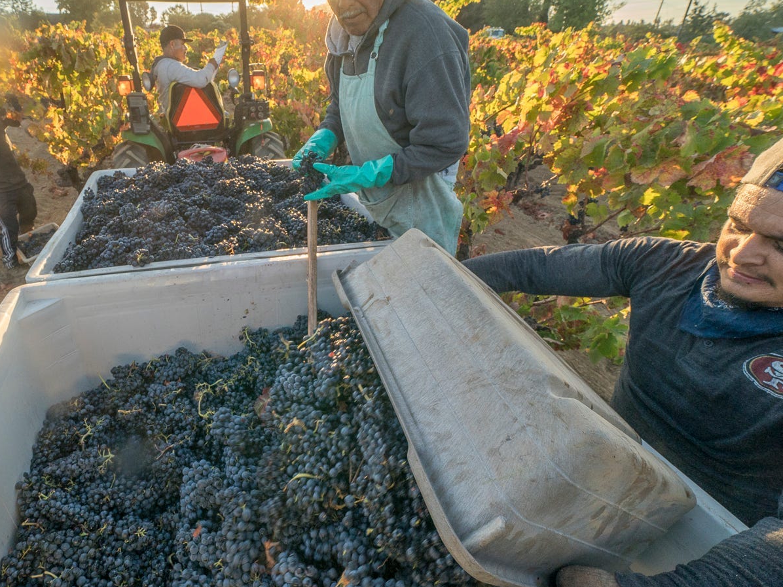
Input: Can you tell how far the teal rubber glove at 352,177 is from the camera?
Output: 1.561 meters.
